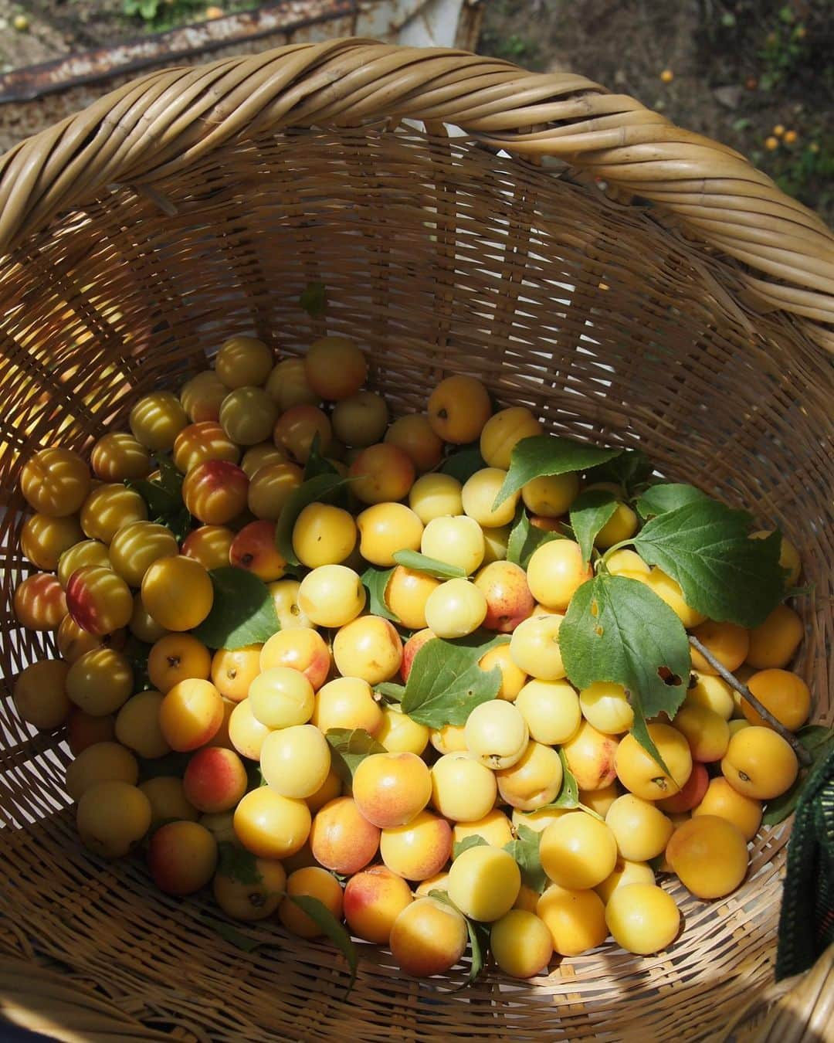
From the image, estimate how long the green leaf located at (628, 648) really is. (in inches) 2.9 inches
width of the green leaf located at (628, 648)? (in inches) 1.8 inches
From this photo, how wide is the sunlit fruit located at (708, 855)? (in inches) 1.2 inches
